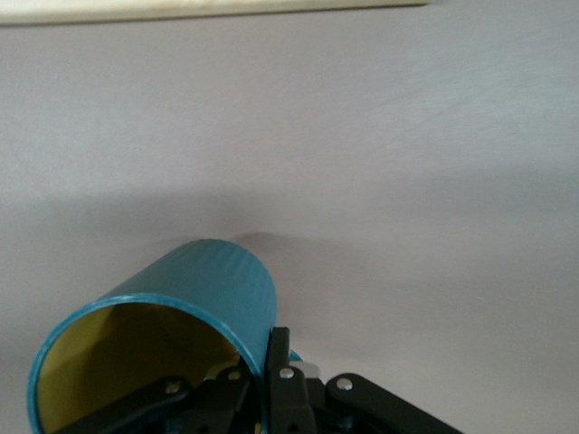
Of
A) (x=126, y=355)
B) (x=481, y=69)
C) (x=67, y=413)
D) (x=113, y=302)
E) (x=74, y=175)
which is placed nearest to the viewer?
(x=113, y=302)

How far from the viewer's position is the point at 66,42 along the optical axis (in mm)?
235

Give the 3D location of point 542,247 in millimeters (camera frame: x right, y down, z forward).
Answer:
(174, 20, 241)

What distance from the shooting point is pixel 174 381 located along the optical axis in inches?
4.37

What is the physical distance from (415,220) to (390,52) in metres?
0.112

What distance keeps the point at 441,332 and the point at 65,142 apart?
30.3cm

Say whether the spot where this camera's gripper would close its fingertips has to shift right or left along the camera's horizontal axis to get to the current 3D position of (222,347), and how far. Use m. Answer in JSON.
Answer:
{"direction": "left", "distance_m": 0.032}

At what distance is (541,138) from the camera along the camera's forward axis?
0.230 meters

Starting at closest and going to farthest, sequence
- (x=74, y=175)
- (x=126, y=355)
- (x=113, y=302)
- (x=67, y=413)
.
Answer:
(x=113, y=302), (x=67, y=413), (x=126, y=355), (x=74, y=175)

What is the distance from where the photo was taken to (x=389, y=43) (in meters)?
0.225

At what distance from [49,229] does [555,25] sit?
0.371 metres

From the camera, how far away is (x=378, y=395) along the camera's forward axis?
10.3 centimetres

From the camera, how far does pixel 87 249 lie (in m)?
0.258

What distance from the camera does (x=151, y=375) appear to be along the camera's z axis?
0.185m

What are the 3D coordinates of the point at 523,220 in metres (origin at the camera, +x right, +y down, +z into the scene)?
(0.159, 0.001, 0.239)

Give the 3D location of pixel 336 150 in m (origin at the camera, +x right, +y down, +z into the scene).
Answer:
(0.030, -0.046, 0.238)

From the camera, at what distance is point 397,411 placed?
0.314 feet

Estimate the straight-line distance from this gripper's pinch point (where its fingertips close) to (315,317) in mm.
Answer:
99

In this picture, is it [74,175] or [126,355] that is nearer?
[126,355]

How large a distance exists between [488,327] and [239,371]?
8.30 inches

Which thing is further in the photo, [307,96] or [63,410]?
[307,96]

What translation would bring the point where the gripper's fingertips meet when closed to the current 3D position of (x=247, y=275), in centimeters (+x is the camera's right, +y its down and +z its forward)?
(-1.1, -3.2, 0.8)

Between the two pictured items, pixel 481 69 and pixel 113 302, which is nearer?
pixel 113 302

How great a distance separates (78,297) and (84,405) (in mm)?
141

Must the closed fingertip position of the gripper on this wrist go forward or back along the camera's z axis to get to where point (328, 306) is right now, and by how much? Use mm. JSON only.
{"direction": "forward", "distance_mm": 92}

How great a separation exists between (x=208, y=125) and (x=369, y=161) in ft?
0.368

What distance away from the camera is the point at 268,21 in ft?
0.735
